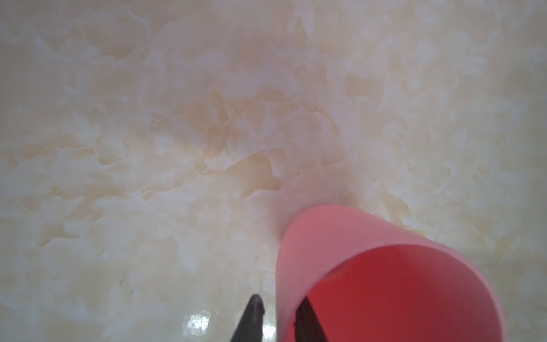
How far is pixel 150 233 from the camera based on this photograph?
0.553 feet

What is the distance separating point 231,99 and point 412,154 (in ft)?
0.473

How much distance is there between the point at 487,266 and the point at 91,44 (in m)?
0.341

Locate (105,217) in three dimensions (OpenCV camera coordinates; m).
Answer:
(-0.122, 0.032, 0.166)

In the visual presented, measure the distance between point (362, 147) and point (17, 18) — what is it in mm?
253

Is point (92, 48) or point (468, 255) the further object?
point (468, 255)

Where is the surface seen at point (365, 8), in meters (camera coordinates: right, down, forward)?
(0.068, -0.111, 0.170)

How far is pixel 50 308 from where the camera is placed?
0.549 ft

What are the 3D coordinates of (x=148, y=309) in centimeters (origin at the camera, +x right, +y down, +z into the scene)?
(-9.5, 9.9, 17.1)

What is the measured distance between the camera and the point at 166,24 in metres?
0.163

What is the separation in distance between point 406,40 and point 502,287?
20.6 centimetres

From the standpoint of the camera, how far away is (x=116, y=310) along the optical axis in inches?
6.69

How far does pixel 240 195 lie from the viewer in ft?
0.560

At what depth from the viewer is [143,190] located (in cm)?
16.7

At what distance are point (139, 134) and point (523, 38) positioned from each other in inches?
11.76

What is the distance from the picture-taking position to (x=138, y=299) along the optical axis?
170 millimetres

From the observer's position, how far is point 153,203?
0.168 m

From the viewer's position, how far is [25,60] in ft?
0.523

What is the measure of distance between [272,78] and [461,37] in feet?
0.487
